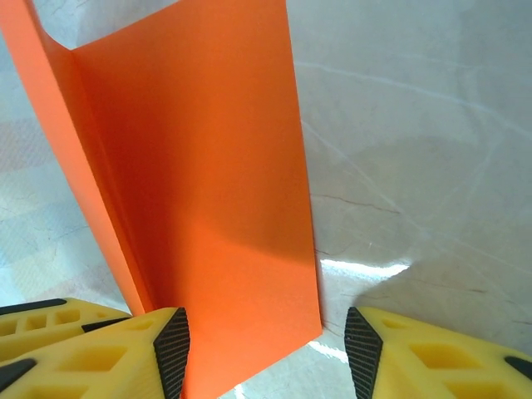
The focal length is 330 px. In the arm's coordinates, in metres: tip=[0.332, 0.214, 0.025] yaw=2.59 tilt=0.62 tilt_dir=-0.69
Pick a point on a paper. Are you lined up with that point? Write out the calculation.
Paper: pixel (200, 183)
Spot straight below the gripper: (291, 298)
Gap right in the image ≈ -0.033 m
Gap up in the image ≈ 0.033 m
Image right, in the arm's axes = (cos(yaw), sin(yaw)) = (cos(2.59), sin(2.59)) = (-0.852, 0.524)
Image up, in the arm's axes = (-sin(yaw), cos(yaw)) = (-0.524, -0.852)
Move = gap right × image right + gap up × image up = -0.033 × (-0.852, 0.524) + 0.033 × (-0.524, -0.852) = (0.011, -0.045) m
Goal = tip + move = (0.332, 0.214) + (0.011, -0.045) = (0.343, 0.169) m
Length of the move = √(0.011² + (-0.045)²) = 0.046 m
Lined up (within 0.02 m)? 0.046 ≥ 0.02, so no
